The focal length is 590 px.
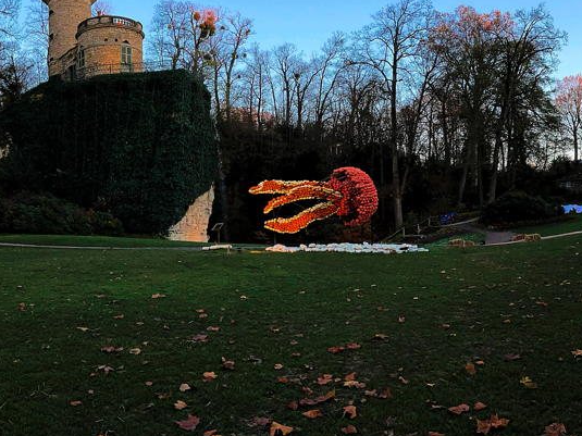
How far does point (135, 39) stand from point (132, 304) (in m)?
28.9

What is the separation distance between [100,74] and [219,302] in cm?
2673

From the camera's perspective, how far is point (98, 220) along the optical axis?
26583 millimetres

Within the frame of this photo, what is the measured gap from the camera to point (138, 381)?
5.74 meters

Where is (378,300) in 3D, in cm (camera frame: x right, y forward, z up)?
(139, 942, -127)

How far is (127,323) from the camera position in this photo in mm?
7824

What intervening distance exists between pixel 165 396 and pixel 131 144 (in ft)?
87.4

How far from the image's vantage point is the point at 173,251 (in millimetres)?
17574

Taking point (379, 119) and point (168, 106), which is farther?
point (379, 119)

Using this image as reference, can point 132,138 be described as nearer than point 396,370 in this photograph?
No

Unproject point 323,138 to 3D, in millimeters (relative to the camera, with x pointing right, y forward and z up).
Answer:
(2532, 44530, 6187)

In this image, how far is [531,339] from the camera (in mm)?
6791

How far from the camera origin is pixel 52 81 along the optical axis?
33.3m

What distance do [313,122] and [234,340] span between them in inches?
1648

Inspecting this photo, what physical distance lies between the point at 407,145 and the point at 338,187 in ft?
57.7

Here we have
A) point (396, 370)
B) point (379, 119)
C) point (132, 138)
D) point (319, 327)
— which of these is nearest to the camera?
point (396, 370)

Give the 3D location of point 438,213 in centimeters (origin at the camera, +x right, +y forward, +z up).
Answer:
(960, 3791, 40)

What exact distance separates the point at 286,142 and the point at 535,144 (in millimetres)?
20834

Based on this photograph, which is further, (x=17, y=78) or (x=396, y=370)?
(x=17, y=78)

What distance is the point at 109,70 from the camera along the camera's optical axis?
109 ft

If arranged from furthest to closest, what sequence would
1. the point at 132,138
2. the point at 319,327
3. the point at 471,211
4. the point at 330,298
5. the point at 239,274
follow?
1. the point at 471,211
2. the point at 132,138
3. the point at 239,274
4. the point at 330,298
5. the point at 319,327

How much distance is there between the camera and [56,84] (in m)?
32.2

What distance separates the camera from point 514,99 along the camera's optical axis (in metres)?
39.5
